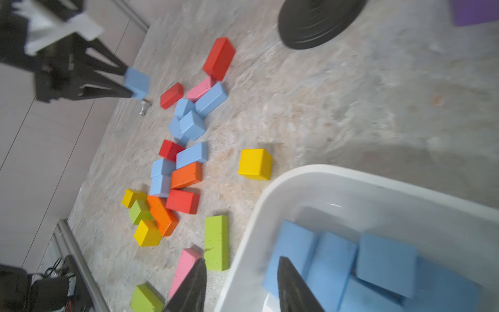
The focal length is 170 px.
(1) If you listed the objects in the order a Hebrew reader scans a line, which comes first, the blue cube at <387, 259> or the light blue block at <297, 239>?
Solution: the blue cube
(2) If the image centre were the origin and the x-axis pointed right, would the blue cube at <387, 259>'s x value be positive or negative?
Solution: positive
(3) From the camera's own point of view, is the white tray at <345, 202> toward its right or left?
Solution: right
